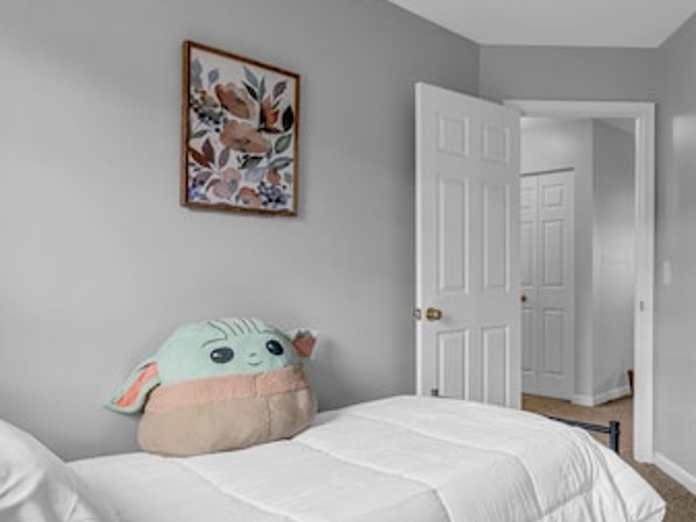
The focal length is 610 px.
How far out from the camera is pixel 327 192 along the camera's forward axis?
282 centimetres

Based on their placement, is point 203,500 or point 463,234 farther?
point 463,234

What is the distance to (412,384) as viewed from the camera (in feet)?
10.3

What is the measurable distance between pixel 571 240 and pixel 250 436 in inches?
158

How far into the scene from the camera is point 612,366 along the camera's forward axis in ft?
16.9

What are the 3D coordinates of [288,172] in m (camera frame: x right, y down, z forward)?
(-0.24, -0.38, 2.66)

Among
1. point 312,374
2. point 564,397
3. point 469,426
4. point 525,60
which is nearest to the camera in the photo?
point 469,426

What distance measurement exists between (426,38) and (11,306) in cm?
235

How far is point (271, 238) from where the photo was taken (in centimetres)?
262

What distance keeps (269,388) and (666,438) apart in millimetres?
2562

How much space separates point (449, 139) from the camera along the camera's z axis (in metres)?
3.06

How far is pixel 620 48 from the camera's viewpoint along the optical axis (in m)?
3.50

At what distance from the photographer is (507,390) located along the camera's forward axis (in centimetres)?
331

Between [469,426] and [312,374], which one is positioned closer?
[469,426]

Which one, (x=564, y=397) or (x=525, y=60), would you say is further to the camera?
(x=564, y=397)

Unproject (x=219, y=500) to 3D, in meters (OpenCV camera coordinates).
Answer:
(-0.30, 0.59, 1.53)

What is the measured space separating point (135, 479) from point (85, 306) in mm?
669

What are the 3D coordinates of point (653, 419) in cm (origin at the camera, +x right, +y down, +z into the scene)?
(186, 97, 345)

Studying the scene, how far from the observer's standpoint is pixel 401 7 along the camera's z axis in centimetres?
315

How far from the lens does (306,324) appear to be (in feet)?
8.94

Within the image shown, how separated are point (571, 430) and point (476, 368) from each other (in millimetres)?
1109

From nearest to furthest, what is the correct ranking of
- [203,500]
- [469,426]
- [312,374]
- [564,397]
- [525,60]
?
[203,500], [469,426], [312,374], [525,60], [564,397]

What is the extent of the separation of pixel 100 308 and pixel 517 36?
2.65 meters
